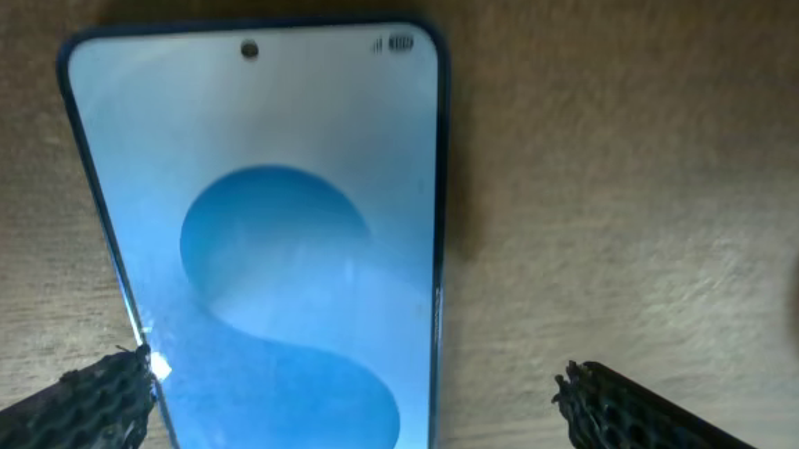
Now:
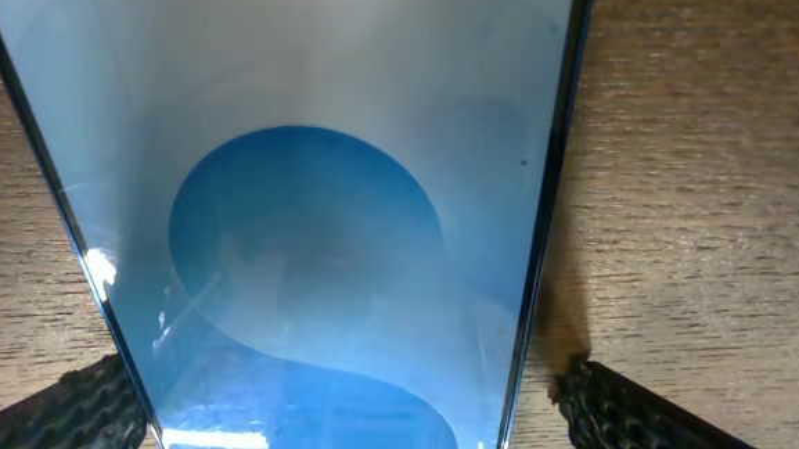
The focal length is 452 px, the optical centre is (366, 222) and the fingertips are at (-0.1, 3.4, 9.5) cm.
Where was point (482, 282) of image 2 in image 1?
[403, 272]
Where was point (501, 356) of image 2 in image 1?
[422, 328]
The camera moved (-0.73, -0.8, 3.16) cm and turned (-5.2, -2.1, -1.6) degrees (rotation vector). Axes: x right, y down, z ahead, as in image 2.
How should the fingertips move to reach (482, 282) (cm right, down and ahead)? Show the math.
Match in image 1: (403, 272)
Lens distortion: small
Without the rotation = (403, 272) rotated by (5.2, 2.1, 1.6) degrees = (419, 232)
Shift in x = 419 - 482 = -63 px
Pixels from centre = 419 - 366 = 53 px
Depth = (focal length × move right - pixels from centre × move ahead) / shift = (452 × (-0.73) - 53 × 3.16) / (-63) = (-329.96 - 167.48) / (-63) = -497.44 / (-63) = 7.9 cm
Right of the camera = (x - centre x) × depth / focal length = (482 - 366) × 7.9 / 452 = 2.0 cm
Down from the camera = (y - centre y) × depth / focal length = (282 - 222) × 7.9 / 452 = 1.0 cm
Offset = (right, down, depth) - fingertips = (2.0, 1.0, 7.9) - (-0.1, 3.4, 9.5) = (2.1, -2.4, -1.6) cm
Would closing now pinch that exact spot? no
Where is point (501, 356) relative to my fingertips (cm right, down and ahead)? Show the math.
Match in image 1: (422, 328)
Lens distortion: small
Without the rotation = (422, 328) rotated by (5.2, 2.1, 1.6) degrees = (435, 288)
Shift in y = 288 - 356 = -68 px
Pixels from centre = 288 - 222 = 66 px
Depth = (focal length × move down - pixels from centre × move ahead) / shift = (452 × (-0.8) - 66 × 3.16) / (-68) = (-361.6 - 208.56) / (-68) = -570.16 / (-68) = 8.4 cm
Right of the camera = (x - centre x) × depth / focal length = (501 - 366) × 8.4 / 452 = 2.5 cm
Down from the camera = (y - centre y) × depth / focal length = (356 - 222) × 8.4 / 452 = 2.5 cm
Offset = (right, down, depth) - fingertips = (2.5, 2.5, 8.4) - (-0.1, 3.4, 9.5) = (2.6, -0.9, -1.1) cm
Would closing now pinch that exact spot? maybe
